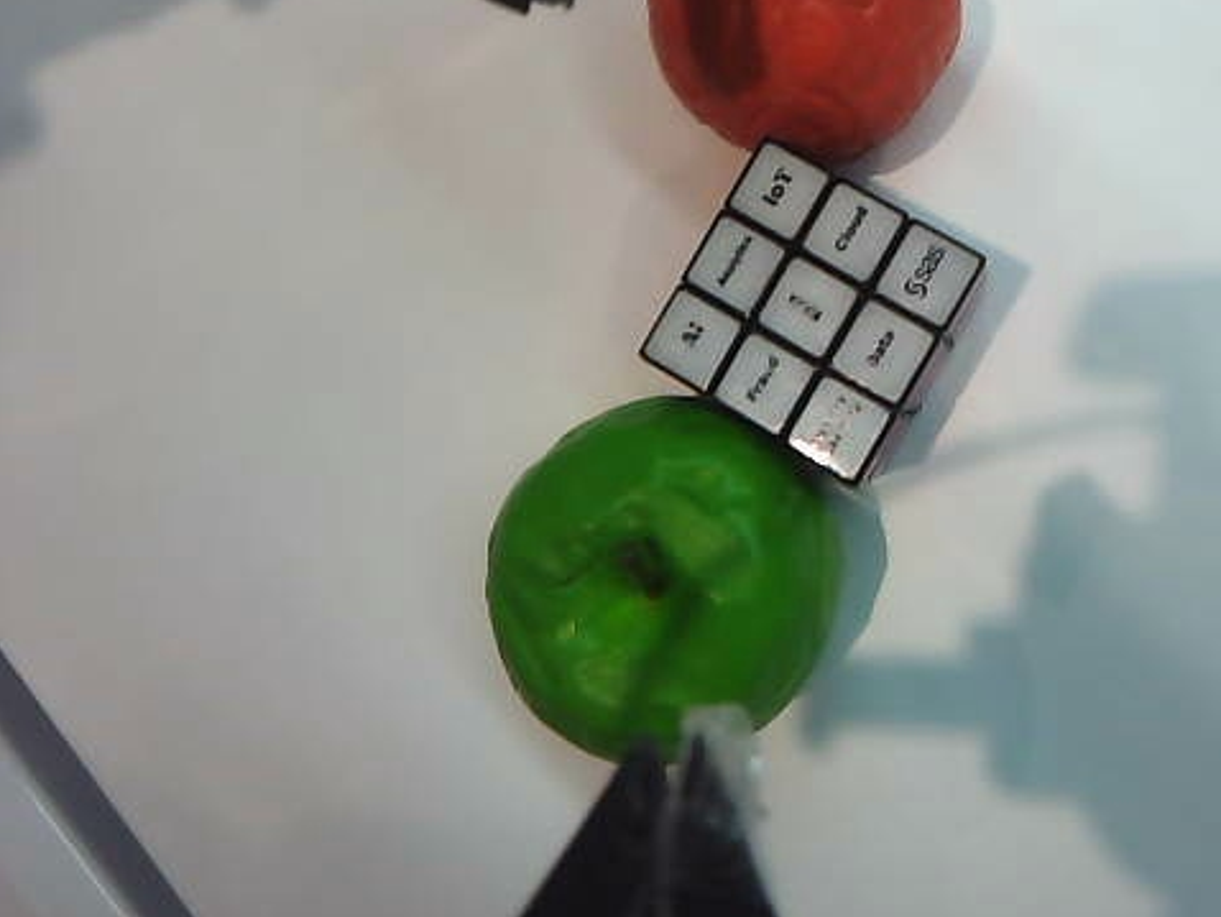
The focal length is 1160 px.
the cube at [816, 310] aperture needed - 5.8 centimeters
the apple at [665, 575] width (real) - 7.7 centimeters
